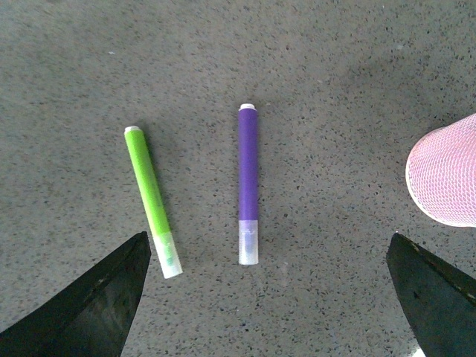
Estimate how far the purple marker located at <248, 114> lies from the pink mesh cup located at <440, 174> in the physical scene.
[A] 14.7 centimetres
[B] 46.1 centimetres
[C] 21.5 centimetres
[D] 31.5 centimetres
[A] 14.7 centimetres
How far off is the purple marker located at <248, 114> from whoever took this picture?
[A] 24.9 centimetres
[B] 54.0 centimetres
[A] 24.9 centimetres
